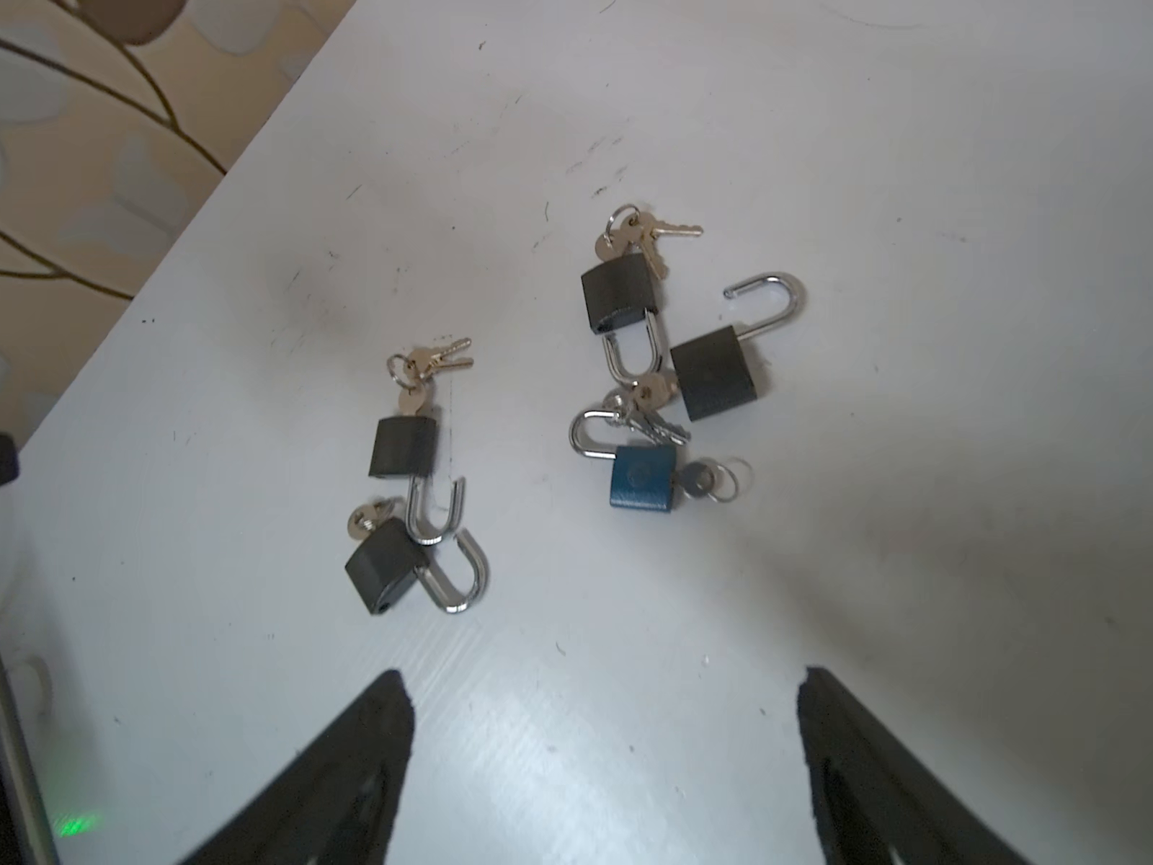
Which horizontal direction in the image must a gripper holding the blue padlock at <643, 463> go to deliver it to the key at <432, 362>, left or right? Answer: Left.
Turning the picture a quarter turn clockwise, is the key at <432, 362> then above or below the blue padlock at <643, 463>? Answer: Above.
